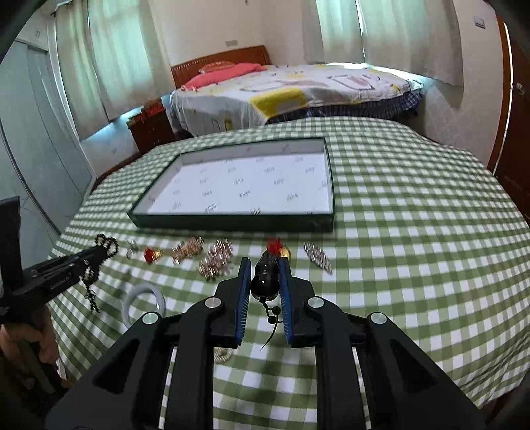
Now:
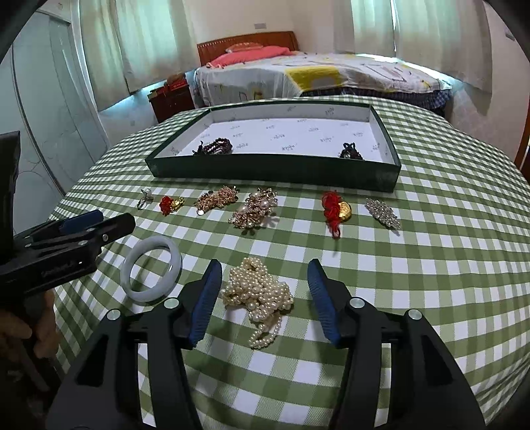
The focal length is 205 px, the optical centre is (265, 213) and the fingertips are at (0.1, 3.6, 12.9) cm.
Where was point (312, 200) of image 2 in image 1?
[260, 247]
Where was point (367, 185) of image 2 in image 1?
[308, 228]
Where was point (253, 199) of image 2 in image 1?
[212, 252]
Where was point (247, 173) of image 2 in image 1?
[209, 225]
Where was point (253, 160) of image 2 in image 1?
[211, 218]
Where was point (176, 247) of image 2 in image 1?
[159, 292]
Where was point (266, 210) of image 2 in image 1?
[221, 262]
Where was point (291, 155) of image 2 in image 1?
[239, 215]
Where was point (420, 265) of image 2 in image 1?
[349, 299]
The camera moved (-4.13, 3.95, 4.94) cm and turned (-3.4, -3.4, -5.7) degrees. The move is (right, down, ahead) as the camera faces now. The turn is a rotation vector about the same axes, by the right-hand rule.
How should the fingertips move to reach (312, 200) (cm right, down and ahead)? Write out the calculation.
Same point in image 1: (260, 247)
Lens distortion: small
Without the rotation = (260, 247) rotated by (3.4, 3.4, 5.7) degrees = (269, 235)
Parallax in x = 269 - 312 = -43 px
Pixels from centre = 269 - 265 = 4 px
Depth = (focal length * move right - pixels from centre * move ahead) / parallax = (205 * (-4.13) - 4 * 4.94) / (-43) = (-846.65 - 19.76) / (-43) = -866.41 / (-43) = 20.1 cm
Right of the camera = (x - centre x) * depth / focal length = (312 - 265) * 20.1 / 205 = 4.6 cm
Down from the camera = (y - centre y) * depth / focal length = (200 - 213) * 20.1 / 205 = -1.3 cm
Offset = (right, down, depth) - fingertips = (4.6, -1.3, 20.1) - (0.1, 3.6, 12.9) = (4.5, -4.9, 7.2) cm
Between the fingers? no
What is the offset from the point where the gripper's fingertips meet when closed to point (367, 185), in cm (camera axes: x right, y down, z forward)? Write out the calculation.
Same point in image 1: (308, 228)
Lens distortion: too large to triangulate
Depth: about 18.9 cm
Right of the camera: about 10.4 cm
Down from the camera: about -2.9 cm
Offset = (right, down, depth) - fingertips = (10.4, -2.9, 18.9) - (0.1, 3.6, 12.9) = (10.3, -6.5, 6.0) cm
Between the fingers? no
